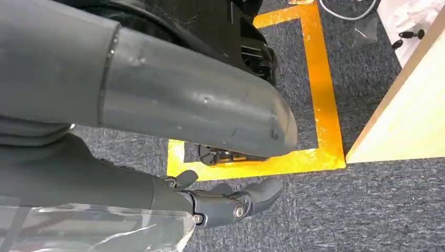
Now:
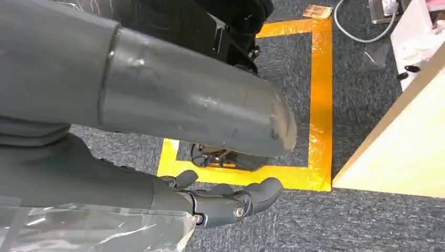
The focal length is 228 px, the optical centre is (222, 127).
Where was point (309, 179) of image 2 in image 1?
[322, 159]
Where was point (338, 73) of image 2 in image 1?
[332, 52]
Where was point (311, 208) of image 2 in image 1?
[329, 187]
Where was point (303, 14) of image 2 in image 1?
[288, 2]
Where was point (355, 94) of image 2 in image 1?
[353, 70]
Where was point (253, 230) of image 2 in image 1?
[274, 219]
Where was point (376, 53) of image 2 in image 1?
[366, 28]
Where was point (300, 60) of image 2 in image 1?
[293, 45]
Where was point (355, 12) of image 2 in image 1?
out of view
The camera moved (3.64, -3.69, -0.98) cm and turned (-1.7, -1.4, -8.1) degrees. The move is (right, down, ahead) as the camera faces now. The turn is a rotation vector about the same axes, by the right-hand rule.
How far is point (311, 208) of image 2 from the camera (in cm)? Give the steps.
Match in image 1: (329, 187)
Lens distortion: small
With the camera's turn undone = (329, 187) rotated by (1.7, 1.4, 8.1) degrees = (326, 195)
Parallax in x = 326 − 311 = 15 px
Pixels from centre = 326 − 222 = 104 px
Depth = (focal length × move right − pixels from centre × move ahead) ÷ parallax = (228 × 3.64 − 104 × (-0.98)) ÷ 15 = (829.92 − (-101.92)) ÷ 15 = 931.84 ÷ 15 = 62.1 cm
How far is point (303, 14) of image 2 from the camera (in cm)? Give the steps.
Match in image 1: (288, 2)
Lens distortion: small
With the camera's turn undone = (288, 2) rotated by (1.7, 1.4, 8.1) degrees = (313, 3)
Parallax in y = 3 − 14 = -11 px
Pixels from centre = 3 − 127 = -124 px
Depth = (focal length × move down − pixels from centre × move ahead) ÷ parallax = (228 × (-3.69) − (-124) × (-0.98)) ÷ (-11) = (-841.32 − 121.52) ÷ (-11) = -962.84 ÷ (-11) = 87.5 cm
